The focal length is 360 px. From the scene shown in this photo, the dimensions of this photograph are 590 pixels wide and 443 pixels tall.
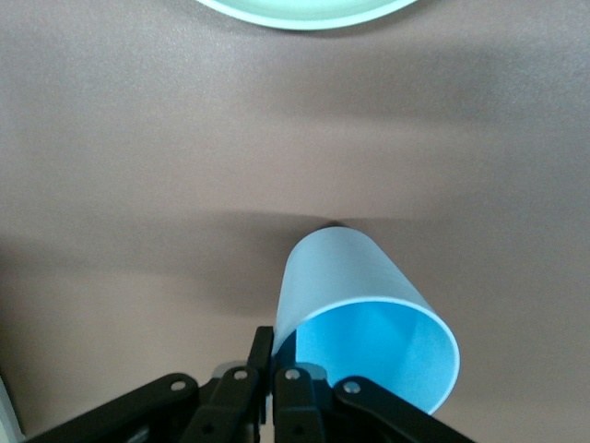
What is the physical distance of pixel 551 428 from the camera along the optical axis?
27.5cm

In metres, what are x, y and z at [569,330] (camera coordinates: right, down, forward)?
(0.181, 0.070, 0.236)

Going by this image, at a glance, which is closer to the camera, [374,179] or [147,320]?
[374,179]

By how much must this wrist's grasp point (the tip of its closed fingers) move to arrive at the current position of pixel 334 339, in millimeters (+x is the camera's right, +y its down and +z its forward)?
(31, 3, 41)

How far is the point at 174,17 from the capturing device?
17.1 centimetres

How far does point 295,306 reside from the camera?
0.143 m

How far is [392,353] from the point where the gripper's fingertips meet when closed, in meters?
0.061

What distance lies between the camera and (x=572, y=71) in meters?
0.172

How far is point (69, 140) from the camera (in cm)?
19.9

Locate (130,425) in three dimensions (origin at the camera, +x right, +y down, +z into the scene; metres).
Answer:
(-0.044, 0.053, 0.094)

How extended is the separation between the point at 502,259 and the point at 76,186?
260 millimetres

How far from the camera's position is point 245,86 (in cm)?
18.2

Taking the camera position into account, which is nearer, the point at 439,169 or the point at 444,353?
the point at 444,353

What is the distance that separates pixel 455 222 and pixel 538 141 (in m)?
0.059

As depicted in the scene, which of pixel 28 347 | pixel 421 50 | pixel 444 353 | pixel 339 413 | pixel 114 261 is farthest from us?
pixel 28 347

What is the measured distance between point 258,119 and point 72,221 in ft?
0.438

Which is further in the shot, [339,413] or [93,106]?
[93,106]

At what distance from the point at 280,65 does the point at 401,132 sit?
7.1 cm

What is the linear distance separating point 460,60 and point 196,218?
0.165 m

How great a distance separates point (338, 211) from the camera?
0.209m

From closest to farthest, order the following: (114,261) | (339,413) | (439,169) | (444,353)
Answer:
(339,413) < (444,353) < (439,169) < (114,261)

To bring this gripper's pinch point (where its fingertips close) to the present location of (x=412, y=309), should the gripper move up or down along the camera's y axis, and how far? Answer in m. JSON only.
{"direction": "up", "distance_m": 0.021}

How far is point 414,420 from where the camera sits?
9.5 centimetres

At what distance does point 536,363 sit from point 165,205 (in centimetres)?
27.2

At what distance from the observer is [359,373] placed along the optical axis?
0.604ft

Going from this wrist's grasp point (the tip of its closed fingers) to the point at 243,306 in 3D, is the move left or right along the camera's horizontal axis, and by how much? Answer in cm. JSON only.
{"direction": "left", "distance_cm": 2.6}

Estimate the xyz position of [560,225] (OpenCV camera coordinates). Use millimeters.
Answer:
(152, 0, 206)
